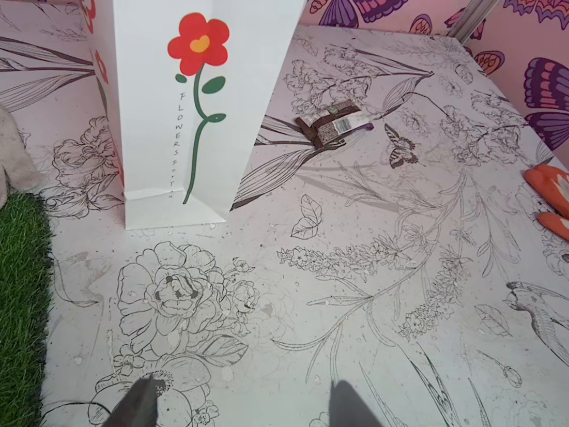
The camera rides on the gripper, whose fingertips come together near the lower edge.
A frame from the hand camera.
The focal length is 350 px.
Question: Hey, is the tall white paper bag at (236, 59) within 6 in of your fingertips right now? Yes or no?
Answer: No.

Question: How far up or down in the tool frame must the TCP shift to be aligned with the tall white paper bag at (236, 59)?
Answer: Up: 2.5 in.

